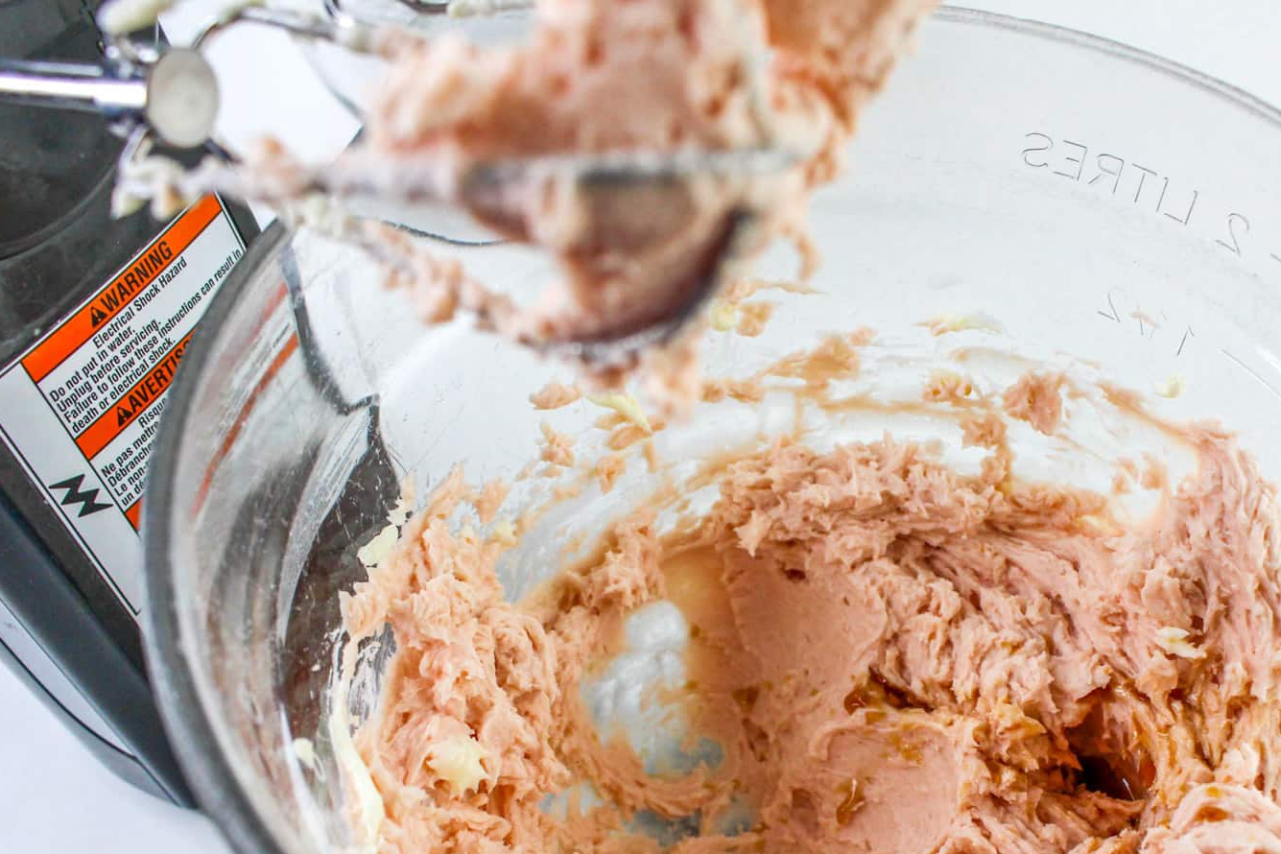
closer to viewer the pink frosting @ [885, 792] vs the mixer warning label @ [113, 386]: the mixer warning label
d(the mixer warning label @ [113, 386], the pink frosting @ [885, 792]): 15 centimeters
